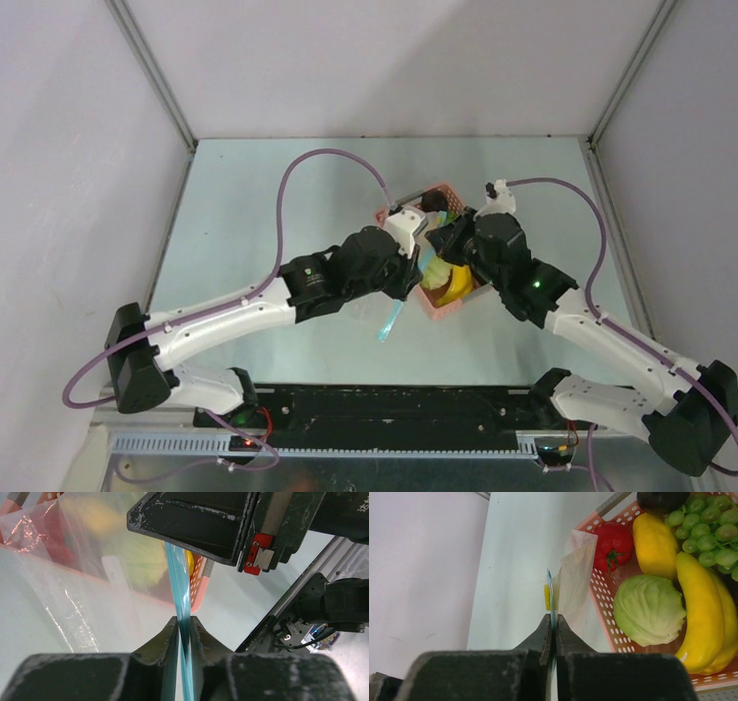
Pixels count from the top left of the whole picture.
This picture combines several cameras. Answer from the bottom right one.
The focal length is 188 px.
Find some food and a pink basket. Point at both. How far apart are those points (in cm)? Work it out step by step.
Food: pixel (648, 609), depth ~ 22.8 cm
Pink basket: pixel (599, 594), depth ~ 30.7 cm
Difference across the image ~ 4.6 cm
Depth difference = 30.7 - 22.8 = 7.9 cm
Distance = sqrt(difference across the image**2 + depth difference**2) = sqrt(4.6**2 + 7.9**2) = 9.1 cm
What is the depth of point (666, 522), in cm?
26.3
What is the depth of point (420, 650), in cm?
64.8
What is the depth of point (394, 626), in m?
0.59
